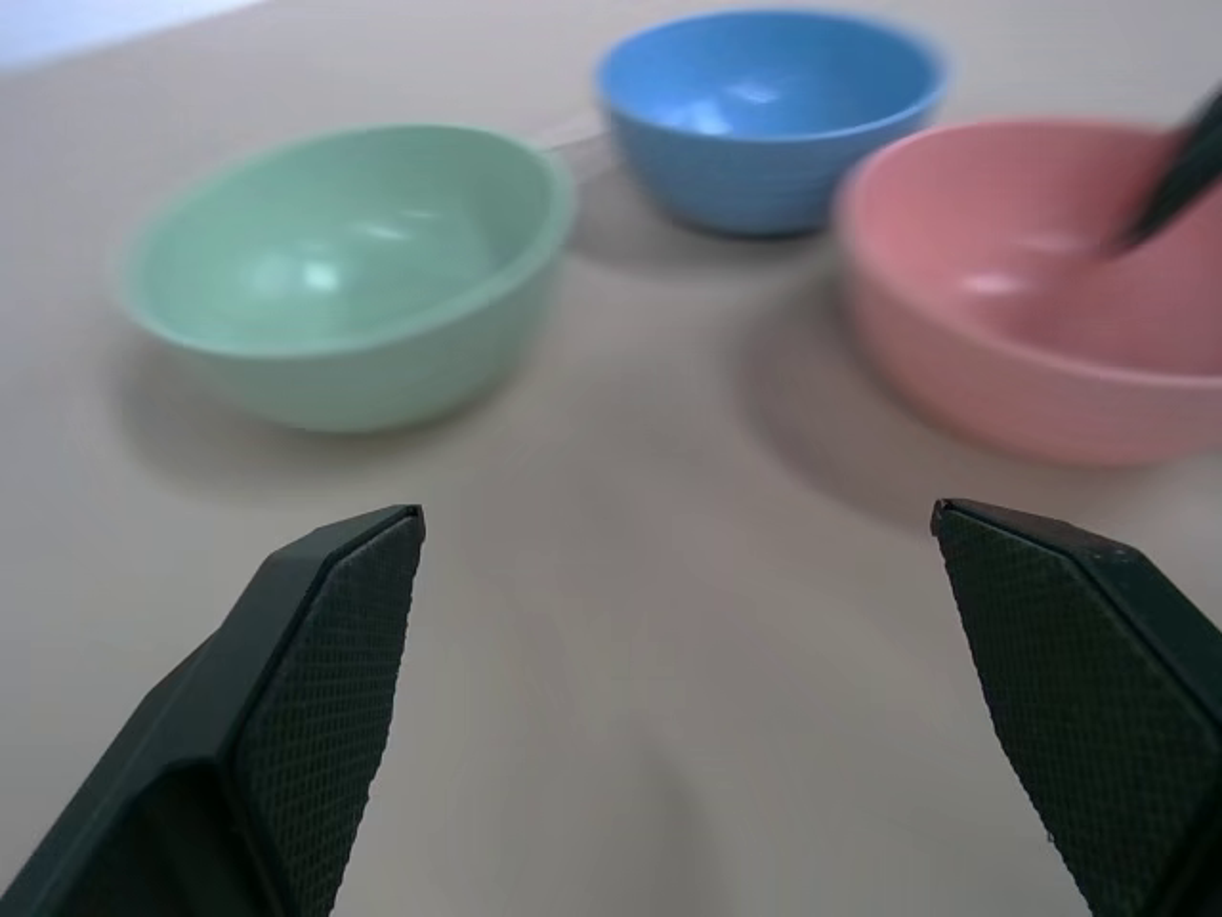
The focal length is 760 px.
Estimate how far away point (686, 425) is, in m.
0.236
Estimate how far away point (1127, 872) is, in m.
0.065
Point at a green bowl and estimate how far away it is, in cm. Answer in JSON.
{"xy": [342, 270], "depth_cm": 28.8}
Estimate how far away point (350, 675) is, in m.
0.075
